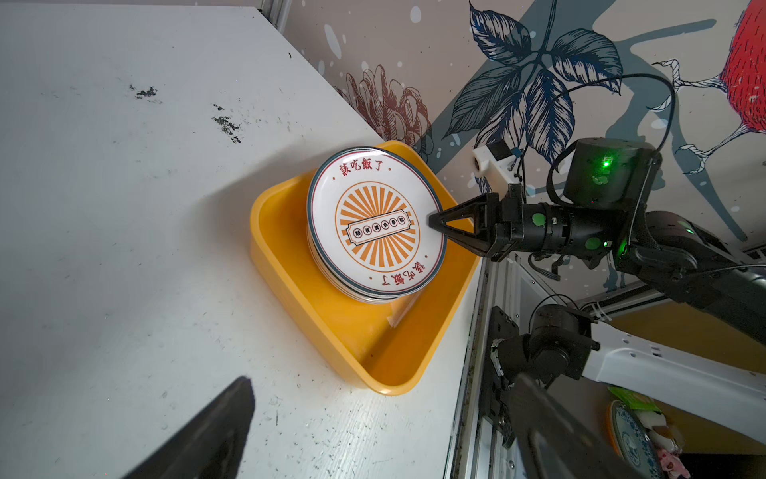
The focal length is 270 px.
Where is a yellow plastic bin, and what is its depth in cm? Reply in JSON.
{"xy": [376, 341], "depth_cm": 35.5}
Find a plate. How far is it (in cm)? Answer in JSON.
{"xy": [373, 200], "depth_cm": 35.6}
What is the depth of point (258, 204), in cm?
27.0
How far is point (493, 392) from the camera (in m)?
0.418
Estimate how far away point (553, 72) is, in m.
0.467
